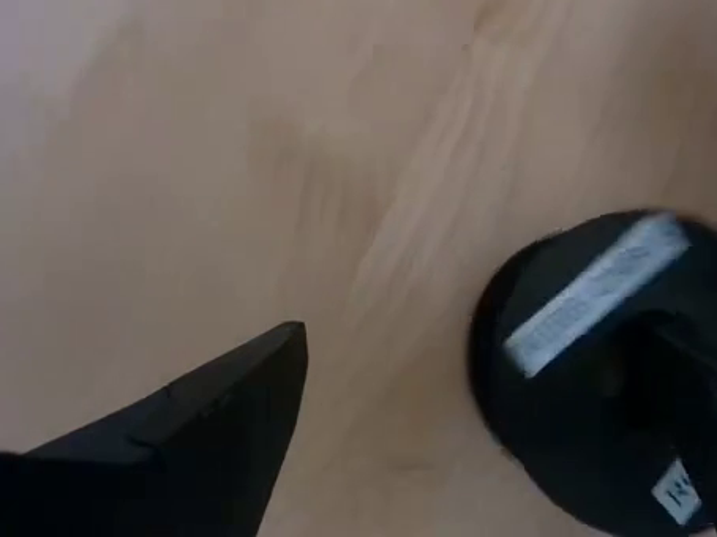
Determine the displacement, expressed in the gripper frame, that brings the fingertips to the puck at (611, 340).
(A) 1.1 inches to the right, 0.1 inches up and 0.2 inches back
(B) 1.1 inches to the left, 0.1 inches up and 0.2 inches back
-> A
